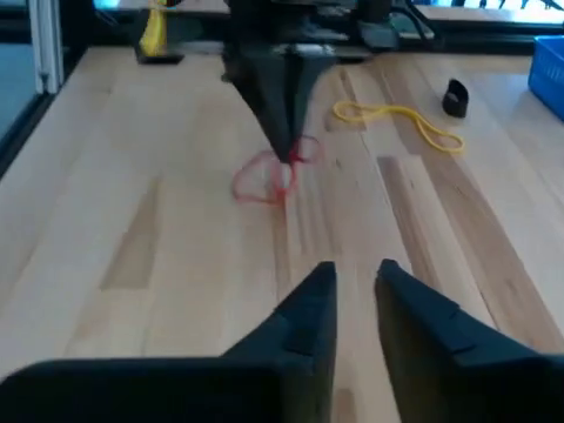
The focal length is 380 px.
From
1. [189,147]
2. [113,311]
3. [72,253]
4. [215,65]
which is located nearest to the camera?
[113,311]

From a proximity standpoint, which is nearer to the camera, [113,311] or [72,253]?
[113,311]

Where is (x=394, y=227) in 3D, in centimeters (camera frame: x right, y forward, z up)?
(8.9, 29.6, -1.3)

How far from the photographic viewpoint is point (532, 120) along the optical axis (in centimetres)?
40.1

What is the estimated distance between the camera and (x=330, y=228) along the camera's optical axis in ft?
0.972

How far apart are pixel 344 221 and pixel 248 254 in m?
0.080

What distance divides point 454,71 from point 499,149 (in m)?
0.165

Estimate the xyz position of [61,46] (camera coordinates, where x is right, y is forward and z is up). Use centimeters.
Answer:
(-23.7, 43.9, 17.9)

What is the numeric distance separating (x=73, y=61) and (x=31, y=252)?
0.927ft

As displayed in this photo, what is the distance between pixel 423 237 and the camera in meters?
0.289

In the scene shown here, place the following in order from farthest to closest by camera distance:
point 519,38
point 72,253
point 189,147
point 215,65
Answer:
point 519,38
point 215,65
point 189,147
point 72,253

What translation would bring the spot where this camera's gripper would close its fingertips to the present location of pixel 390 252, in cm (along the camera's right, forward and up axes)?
(5.9, 17.3, -1.2)

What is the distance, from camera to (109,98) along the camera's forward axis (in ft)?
1.376

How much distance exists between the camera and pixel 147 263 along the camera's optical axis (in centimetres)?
27.6

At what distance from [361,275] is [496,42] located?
0.447 m

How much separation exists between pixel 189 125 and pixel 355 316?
0.251 m

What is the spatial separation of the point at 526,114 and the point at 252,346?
0.469 m

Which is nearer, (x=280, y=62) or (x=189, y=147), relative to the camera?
(x=280, y=62)

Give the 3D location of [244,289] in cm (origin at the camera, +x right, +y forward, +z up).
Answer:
(-2.4, 26.1, -5.2)

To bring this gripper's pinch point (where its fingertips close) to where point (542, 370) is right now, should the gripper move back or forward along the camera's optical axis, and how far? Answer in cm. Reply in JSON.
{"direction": "back", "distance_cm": 7.2}

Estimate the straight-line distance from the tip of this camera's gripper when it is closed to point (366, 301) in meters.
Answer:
0.155

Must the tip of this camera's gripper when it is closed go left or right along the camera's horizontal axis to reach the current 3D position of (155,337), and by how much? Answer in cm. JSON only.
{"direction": "left", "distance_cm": 9.8}

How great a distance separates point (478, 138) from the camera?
37.6cm

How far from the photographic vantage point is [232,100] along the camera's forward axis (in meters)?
0.420

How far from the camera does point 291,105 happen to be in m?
0.269

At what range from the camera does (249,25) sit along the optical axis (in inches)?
9.59
